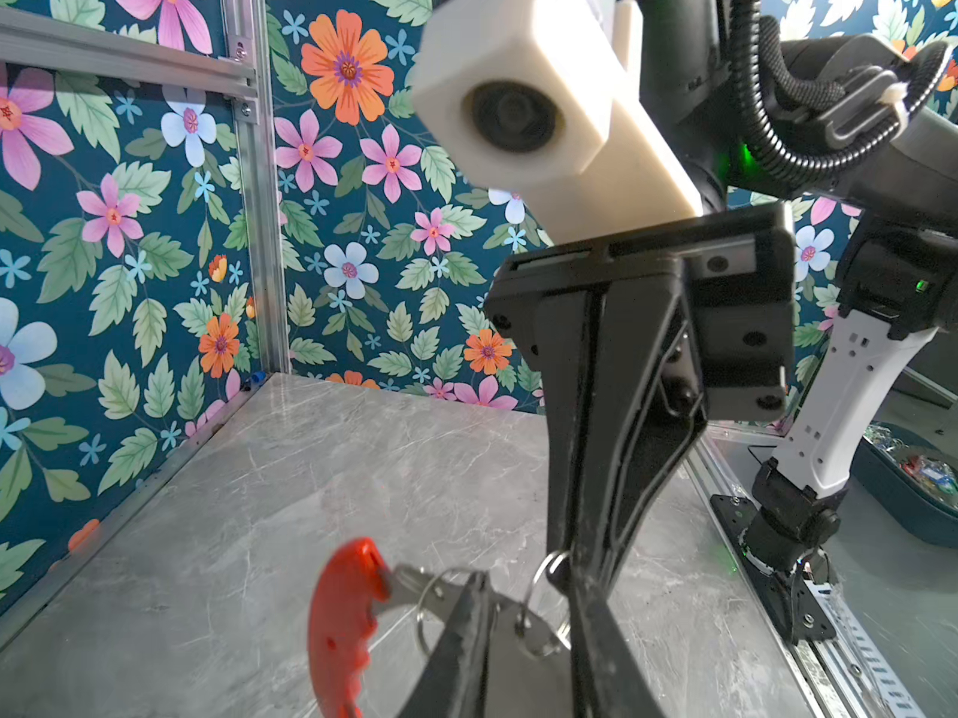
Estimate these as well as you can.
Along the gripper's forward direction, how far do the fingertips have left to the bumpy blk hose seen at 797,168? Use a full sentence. Along where the gripper points, the separation between its tips and the bumpy blk hose seen at 797,168 is 13.4 centimeters.
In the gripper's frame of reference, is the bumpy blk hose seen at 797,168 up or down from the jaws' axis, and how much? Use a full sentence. The up/down move of the end effector in its own frame that lines it up with the bumpy blk hose seen at 797,168 is 8.0 centimeters up.
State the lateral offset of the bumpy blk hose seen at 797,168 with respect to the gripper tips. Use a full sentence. For the fingers to line up with the bumpy blk hose seen at 797,168, the hand should shift 12.1 centimeters to the right.
